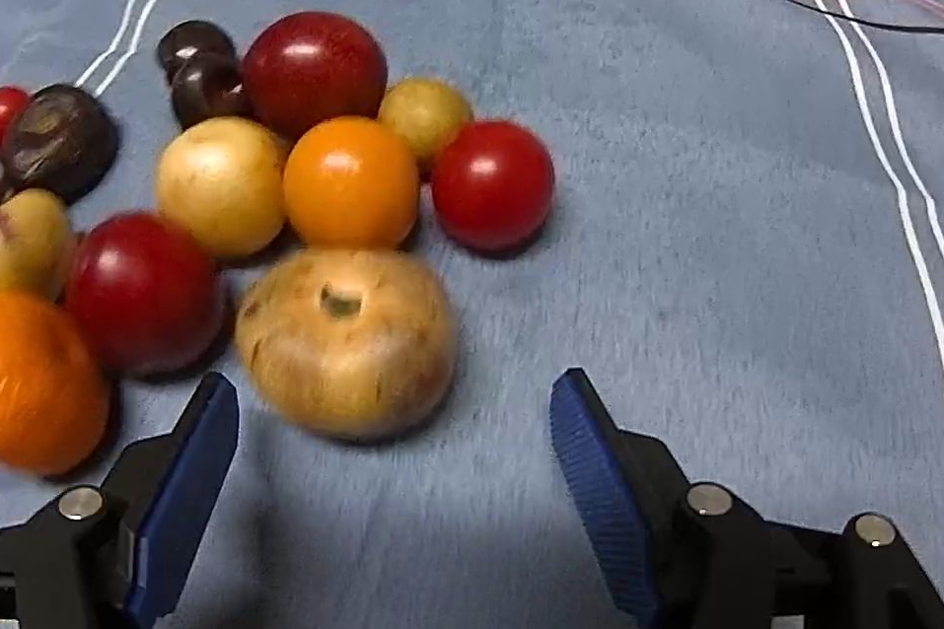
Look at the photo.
Q: With a horizontal ruler's zero at the left edge of the photo, which has the larger reading, the large tan fruit at (20,248) or the red fruit at (491,182)?
A: the red fruit
Q: To guard the red fruit at (491,182) against a sideways collision with the large tan fruit at (20,248), on which side of the red fruit at (491,182) should a bumper go, right or left?
A: left
Q: Picture a shutter sliding down over the image from the top. Which gets covered first: the red fruit at (491,182) or the larger tan fruit at (343,338)?
A: the red fruit
